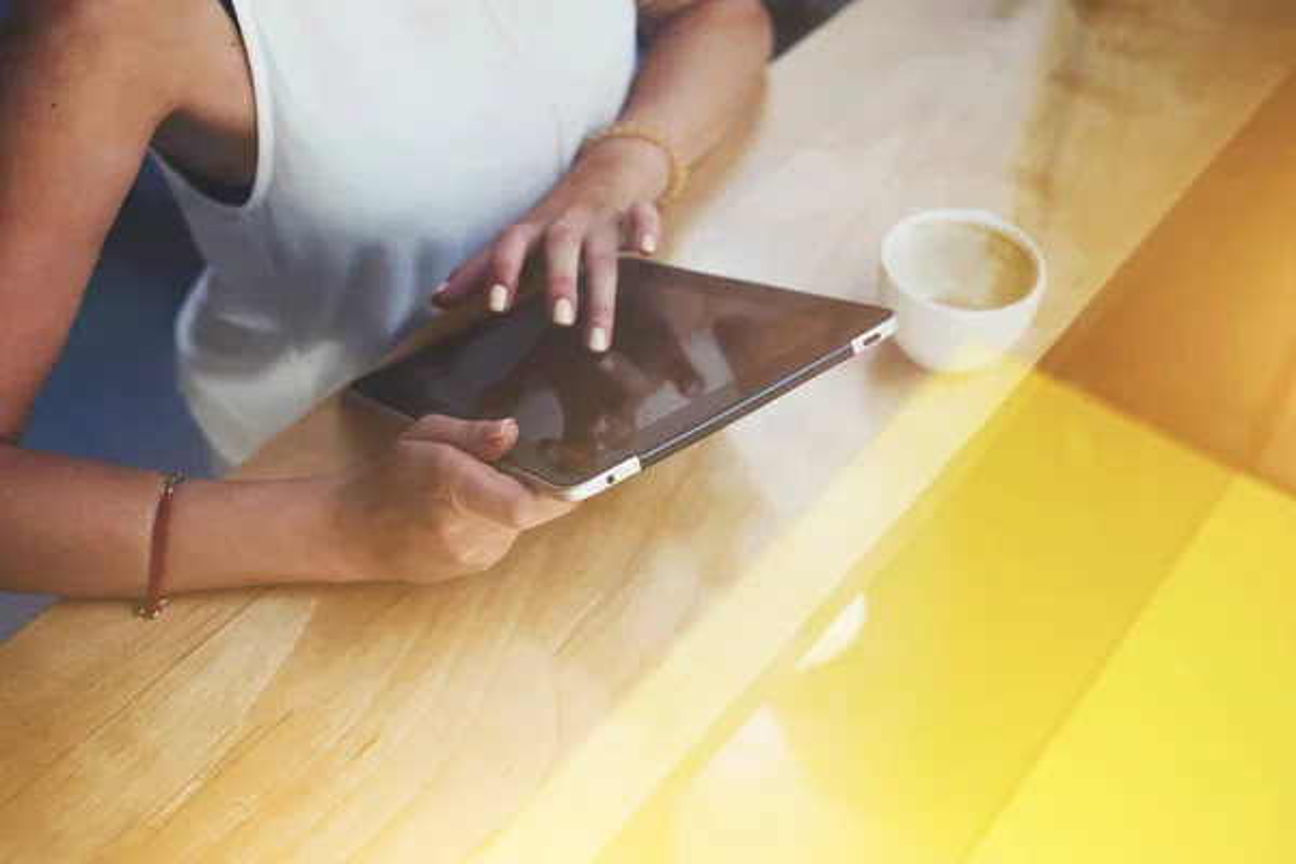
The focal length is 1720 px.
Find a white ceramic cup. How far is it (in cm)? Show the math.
Location: (960, 286)
Edges: (927, 212), (992, 361)
Apparent size = sqrt((992 - 927)**2 + (361 - 212)**2) = 163 px
Real size ~ 8.6 cm
Depth = focal length * real size / apparent size = 1720 * 8.6 / 163 = 90.7 cm
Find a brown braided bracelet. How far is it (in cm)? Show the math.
Location: (158, 551)
Edges: (147, 618), (176, 471)
Apparent size = sqrt((176 - 147)**2 + (618 - 471)**2) = 150 px
Real size ~ 7.0 cm
Depth = focal length * real size / apparent size = 1720 * 7.0 / 150 = 80.3 cm
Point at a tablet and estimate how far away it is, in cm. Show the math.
Location: (638, 379)
Edges: (353, 392), (893, 322)
Apparent size = sqrt((893 - 353)**2 + (392 - 322)**2) = 545 px
Real size ~ 26.7 cm
Depth = focal length * real size / apparent size = 1720 * 26.7 / 545 = 84.3 cm
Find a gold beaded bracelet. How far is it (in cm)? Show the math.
Location: (659, 143)
Edges: (608, 128), (687, 180)
Apparent size = sqrt((687 - 608)**2 + (180 - 128)**2) = 95 px
Real size ~ 5.7 cm
Depth = focal length * real size / apparent size = 1720 * 5.7 / 95 = 103.2 cm
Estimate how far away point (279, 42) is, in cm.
93.7
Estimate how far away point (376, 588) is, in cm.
81.4
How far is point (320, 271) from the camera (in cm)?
106.4
